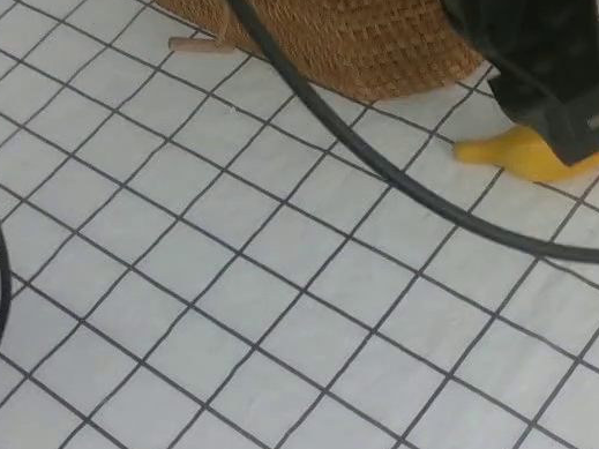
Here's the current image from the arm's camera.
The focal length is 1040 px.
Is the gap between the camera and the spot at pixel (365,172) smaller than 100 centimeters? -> Yes
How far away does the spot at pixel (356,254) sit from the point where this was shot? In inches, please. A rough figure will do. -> 22 inches
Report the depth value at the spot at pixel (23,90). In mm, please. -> 710 millimeters
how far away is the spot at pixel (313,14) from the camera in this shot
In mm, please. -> 575 millimeters
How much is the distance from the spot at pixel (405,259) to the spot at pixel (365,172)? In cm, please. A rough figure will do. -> 7 centimeters
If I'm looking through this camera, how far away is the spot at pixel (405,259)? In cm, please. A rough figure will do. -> 55 centimeters
